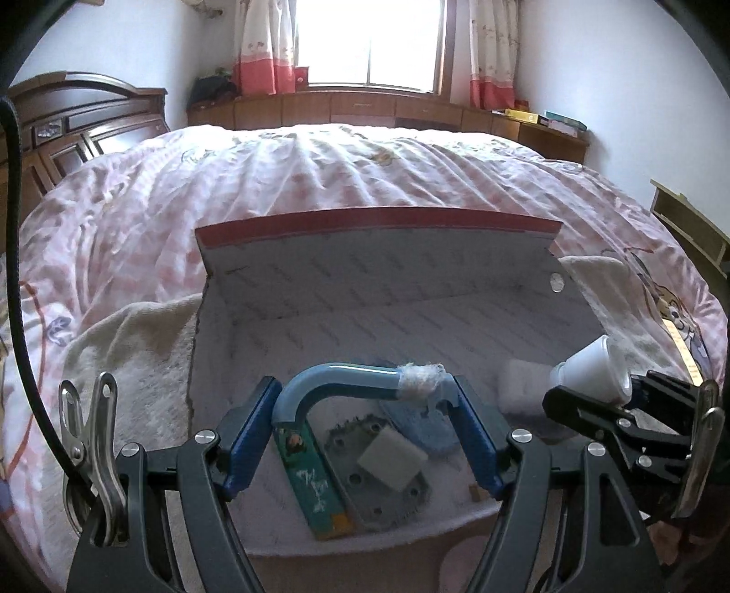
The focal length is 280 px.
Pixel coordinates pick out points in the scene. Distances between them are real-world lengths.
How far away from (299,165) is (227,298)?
0.280 meters

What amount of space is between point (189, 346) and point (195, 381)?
8.5cm

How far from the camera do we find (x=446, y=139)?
1.031 meters

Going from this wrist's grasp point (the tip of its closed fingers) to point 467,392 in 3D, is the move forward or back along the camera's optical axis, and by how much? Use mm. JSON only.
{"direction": "back", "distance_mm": 31}

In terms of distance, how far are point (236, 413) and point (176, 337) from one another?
157 millimetres

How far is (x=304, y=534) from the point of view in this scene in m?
0.114

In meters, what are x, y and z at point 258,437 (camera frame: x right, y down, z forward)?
(-0.037, 0.045, 0.084)

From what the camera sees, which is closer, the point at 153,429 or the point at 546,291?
the point at 153,429

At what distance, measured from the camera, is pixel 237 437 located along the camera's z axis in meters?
0.073

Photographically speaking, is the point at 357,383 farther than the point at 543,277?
No

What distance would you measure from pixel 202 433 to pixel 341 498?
0.091 metres

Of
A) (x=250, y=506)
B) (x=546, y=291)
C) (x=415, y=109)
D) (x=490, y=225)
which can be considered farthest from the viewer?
(x=415, y=109)

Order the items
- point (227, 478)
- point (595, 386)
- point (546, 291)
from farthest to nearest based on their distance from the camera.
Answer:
point (546, 291)
point (595, 386)
point (227, 478)

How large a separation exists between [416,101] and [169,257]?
2353mm

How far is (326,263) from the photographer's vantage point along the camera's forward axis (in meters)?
0.184

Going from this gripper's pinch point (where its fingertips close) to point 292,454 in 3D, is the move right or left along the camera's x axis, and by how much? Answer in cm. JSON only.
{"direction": "left", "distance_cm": 4.1}

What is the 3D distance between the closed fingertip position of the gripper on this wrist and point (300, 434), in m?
0.056

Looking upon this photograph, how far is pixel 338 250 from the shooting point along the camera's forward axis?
0.583ft

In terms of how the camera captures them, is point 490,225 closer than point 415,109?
Yes

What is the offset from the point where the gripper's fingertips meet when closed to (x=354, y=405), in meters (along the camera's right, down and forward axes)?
(-0.007, 0.028, 0.041)

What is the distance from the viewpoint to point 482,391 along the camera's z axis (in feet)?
0.600

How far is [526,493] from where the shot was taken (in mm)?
49

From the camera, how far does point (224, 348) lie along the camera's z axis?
0.175 m

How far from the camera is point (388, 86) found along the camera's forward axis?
6.861 ft

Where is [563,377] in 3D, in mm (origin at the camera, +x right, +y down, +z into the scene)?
(109, 39, 122)

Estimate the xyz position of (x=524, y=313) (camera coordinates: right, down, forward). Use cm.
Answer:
(15.0, 0.6, 23.6)

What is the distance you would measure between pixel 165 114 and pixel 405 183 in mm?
1900
